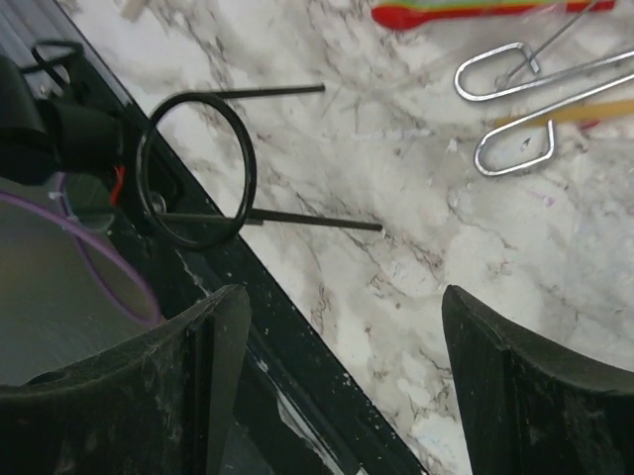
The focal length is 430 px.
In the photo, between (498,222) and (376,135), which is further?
(376,135)

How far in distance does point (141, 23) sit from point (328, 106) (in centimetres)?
21.5

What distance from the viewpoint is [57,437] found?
0.059 metres

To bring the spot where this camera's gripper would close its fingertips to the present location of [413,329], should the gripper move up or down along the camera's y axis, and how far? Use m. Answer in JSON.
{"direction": "down", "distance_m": 0.046}

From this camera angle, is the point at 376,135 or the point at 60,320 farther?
the point at 60,320

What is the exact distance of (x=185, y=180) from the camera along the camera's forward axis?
0.399 meters

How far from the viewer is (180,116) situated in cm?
39.7

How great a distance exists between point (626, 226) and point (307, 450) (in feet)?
0.961

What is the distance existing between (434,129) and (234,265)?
0.675 ft

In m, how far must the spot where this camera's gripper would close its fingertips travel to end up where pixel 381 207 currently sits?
0.168

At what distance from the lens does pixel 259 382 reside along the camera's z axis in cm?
37.9

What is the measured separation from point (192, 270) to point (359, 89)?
0.221m

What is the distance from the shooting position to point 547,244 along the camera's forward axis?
0.253 m

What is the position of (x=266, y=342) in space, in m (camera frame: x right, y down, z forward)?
(-0.042, 0.091, 0.375)

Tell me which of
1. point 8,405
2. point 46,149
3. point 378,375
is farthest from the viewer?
point 46,149

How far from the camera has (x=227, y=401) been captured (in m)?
0.127

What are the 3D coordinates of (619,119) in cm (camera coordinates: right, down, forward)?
(17.2, -6.7, 22.7)

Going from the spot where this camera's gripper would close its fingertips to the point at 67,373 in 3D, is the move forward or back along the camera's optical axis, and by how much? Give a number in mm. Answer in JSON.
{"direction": "back", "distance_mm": 68}

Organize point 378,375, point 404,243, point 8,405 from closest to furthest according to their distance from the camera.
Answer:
point 8,405
point 404,243
point 378,375

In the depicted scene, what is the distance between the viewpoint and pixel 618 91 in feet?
0.739

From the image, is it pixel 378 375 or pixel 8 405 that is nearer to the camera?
pixel 8 405

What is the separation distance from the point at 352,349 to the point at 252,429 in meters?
0.132

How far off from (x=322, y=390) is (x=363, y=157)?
0.619 feet

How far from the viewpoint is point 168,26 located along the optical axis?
0.392m

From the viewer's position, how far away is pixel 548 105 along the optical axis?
0.238 metres

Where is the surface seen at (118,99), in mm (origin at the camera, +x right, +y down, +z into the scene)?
(-191, -134, 434)

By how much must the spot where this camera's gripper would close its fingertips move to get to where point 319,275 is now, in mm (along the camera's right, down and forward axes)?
(-7, 10, 191)
